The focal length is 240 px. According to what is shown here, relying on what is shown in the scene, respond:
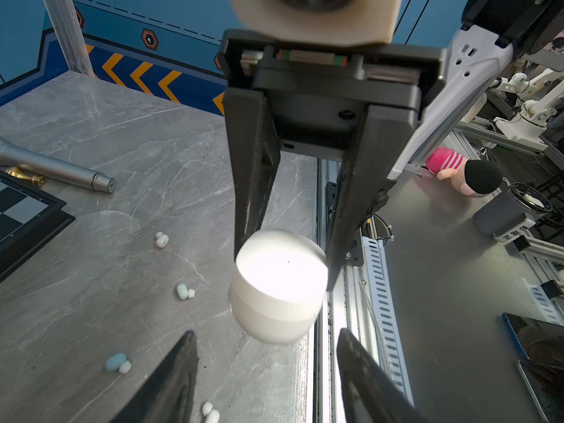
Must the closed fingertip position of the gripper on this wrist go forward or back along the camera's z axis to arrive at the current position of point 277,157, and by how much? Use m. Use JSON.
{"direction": "forward", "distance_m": 0.055}

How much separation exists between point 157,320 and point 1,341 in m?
0.166

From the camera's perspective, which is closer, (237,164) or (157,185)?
(237,164)

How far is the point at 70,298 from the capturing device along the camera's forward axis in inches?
11.87

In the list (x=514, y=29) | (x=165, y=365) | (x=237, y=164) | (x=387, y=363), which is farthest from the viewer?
(x=387, y=363)

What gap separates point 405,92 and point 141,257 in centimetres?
39.1

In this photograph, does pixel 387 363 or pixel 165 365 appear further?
pixel 387 363

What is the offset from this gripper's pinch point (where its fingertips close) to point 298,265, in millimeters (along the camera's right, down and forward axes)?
(13, -28, 6)

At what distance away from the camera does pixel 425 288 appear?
47.2 cm

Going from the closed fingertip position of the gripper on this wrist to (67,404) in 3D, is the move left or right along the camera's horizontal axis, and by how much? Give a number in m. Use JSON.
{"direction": "left", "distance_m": 0.225}

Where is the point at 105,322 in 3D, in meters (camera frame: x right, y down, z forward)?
(-0.231, 0.135, 0.297)

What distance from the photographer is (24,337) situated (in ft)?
0.871

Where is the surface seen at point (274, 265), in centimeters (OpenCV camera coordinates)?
(-0.4, 2.1, 9.7)

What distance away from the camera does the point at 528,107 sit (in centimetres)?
100.0

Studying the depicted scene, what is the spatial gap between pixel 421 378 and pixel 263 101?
0.438 metres

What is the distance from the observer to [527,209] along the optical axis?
540 mm

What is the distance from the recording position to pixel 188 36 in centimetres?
58.4

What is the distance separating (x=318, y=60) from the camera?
0.336ft

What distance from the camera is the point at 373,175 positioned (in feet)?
0.332

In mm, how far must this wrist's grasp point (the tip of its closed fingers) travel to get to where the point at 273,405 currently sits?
268

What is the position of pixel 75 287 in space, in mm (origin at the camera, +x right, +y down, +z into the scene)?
(-284, 98, 310)

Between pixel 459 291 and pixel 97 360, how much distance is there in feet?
1.985

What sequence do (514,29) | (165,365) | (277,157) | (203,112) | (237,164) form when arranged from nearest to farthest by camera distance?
(165,365) → (237,164) → (277,157) → (514,29) → (203,112)

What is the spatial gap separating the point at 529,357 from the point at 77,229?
774 mm

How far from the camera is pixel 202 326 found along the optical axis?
0.327 m

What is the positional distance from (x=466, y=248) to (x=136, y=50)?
0.955 metres

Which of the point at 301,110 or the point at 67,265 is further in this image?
the point at 67,265
